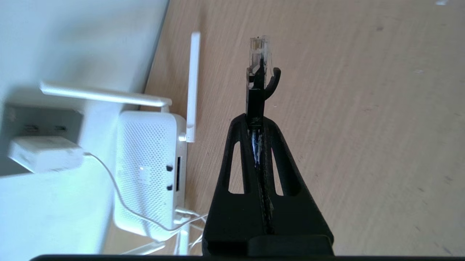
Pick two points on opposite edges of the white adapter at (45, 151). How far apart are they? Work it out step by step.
Physical size ≈ 4.6 cm
Endpoints: (45, 136), (45, 172)
Size in the image = 172 - 136 = 36 px
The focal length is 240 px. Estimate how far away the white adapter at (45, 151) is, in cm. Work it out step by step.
Distance from the camera = focal length · physical size / size in the image = 240 · 4.6 / 36 = 30.7 cm
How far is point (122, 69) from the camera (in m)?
0.37
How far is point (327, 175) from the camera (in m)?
0.31
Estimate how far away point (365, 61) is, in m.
0.29
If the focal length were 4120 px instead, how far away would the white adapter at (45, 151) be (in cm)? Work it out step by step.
Distance from the camera = focal length · physical size / size in the image = 4120 · 4.6 / 36 = 526.4 cm
